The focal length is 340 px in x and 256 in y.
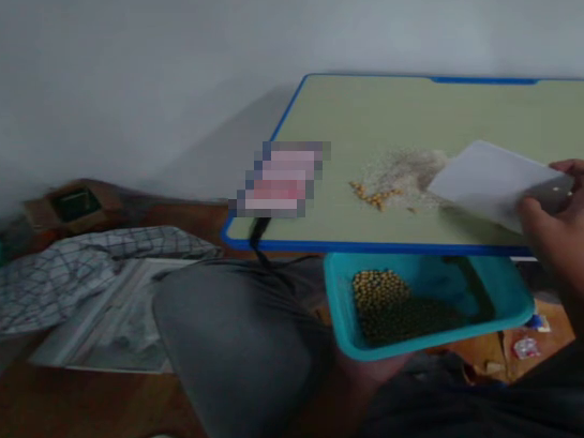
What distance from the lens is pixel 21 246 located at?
1268mm

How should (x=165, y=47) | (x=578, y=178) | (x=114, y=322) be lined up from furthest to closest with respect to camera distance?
(x=114, y=322) → (x=165, y=47) → (x=578, y=178)

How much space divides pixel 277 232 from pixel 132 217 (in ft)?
3.59

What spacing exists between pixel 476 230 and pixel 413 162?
133 millimetres

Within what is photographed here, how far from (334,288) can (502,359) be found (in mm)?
751

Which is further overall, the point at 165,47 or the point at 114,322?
the point at 114,322

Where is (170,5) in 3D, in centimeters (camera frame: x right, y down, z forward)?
(-23.5, -56.8, 71.5)

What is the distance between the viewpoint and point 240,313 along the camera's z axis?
47.9cm

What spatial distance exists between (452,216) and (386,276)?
144 mm

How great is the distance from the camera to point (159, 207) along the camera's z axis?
145.9cm

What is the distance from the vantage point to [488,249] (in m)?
0.31

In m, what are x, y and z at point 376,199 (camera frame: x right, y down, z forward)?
(0.091, -0.027, 0.363)

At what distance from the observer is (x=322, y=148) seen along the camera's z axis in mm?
434

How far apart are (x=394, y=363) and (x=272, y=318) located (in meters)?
0.17

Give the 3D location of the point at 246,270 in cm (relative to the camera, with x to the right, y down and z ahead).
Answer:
(-5.6, 9.6, 54.8)

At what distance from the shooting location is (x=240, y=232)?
37.8cm

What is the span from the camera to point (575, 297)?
233 mm

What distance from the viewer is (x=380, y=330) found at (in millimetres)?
386

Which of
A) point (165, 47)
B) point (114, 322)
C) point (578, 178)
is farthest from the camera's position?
point (114, 322)

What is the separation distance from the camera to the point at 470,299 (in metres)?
0.38

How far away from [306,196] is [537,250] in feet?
0.80

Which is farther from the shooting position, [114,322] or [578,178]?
[114,322]
